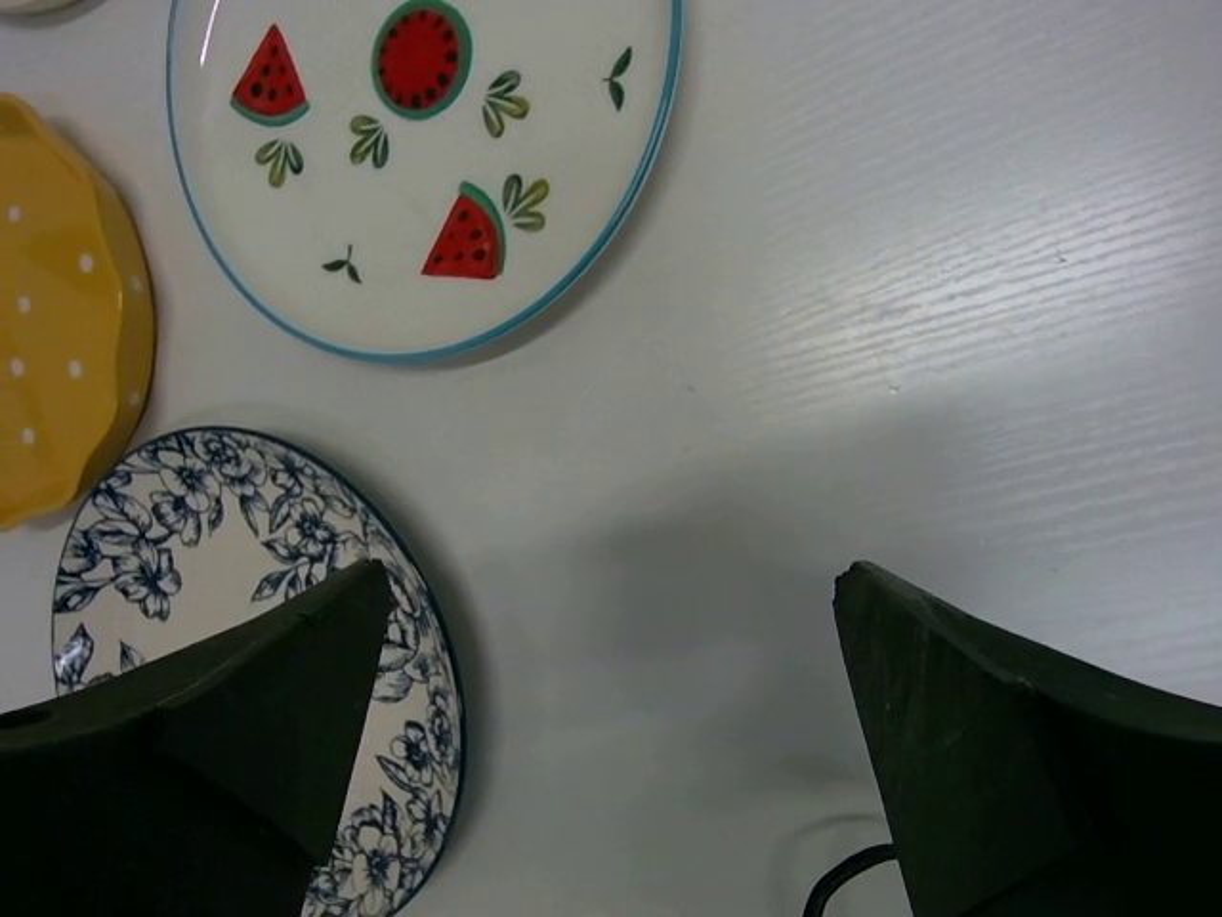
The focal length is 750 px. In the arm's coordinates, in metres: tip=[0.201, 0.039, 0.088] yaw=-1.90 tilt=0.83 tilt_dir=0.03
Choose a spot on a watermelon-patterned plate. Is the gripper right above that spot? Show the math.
Watermelon-patterned plate: pixel (405, 172)
Where the gripper would land: (729, 506)
Gap right in the picture ≈ -0.119 m
Gap up in the picture ≈ 0.119 m
Picture right, in the arm's axes = (cos(yaw), sin(yaw)) = (cos(-1.90), sin(-1.90)) = (-0.323, -0.946)
Picture up, in the arm's axes = (-sin(yaw), cos(yaw)) = (0.946, -0.323)
Move = gap right × picture right + gap up × picture up = -0.119 × (-0.323, -0.946) + 0.119 × (0.946, -0.323) = (0.151, 0.074) m
Goal = tip + move = (0.201, 0.039) + (0.151, 0.074) = (0.352, 0.113) m
Distance to move = √(0.151² + 0.074²) = 0.168 m
Lined up (within 0.02 m)? 0.168 ≥ 0.02, so no
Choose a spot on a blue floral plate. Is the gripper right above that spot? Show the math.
Blue floral plate: pixel (214, 524)
Where the gripper would land: (729, 506)
Gap right in the picture ≈ -0.222 m
Gap up in the picture ≈ -0.017 m
Picture right, in the arm's axes = (cos(yaw), sin(yaw)) = (cos(-1.90), sin(-1.90)) = (-0.323, -0.946)
Picture up, in the arm's axes = (-sin(yaw), cos(yaw)) = (0.946, -0.323)
Move = gap right × picture right + gap up × picture up = -0.222 × (-0.323, -0.946) + (-0.017) × (0.946, -0.323) = (0.056, 0.216) m
Goal = tip + move = (0.201, 0.039) + (0.056, 0.216) = (0.257, 0.255) m
Distance to move = √(0.056² + 0.216²) = 0.223 m
Lined up (within 0.02 m)? 0.223 ≥ 0.02, so no
